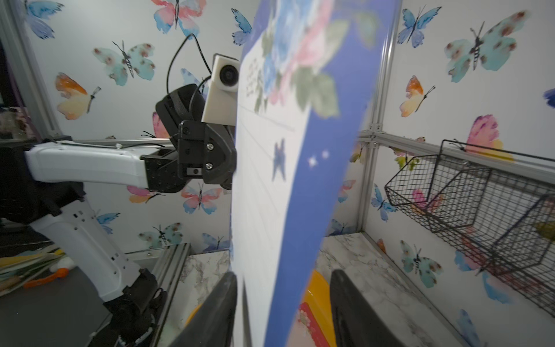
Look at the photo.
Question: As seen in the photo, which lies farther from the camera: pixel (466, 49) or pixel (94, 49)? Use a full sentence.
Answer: For pixel (466, 49) versus pixel (94, 49), the deeper object is pixel (94, 49).

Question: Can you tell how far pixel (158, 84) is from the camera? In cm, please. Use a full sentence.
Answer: Looking through the camera, pixel (158, 84) is about 58.2cm away.

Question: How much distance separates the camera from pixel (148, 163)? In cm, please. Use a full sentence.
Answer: Pixel (148, 163) has a depth from the camera of 28.8cm.

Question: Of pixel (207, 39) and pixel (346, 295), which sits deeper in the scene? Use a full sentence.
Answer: Between pixel (346, 295) and pixel (207, 39), the one that lies farther from the camera is pixel (207, 39).

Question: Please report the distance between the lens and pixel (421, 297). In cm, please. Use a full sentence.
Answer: The camera is separated from pixel (421, 297) by 56.3cm.

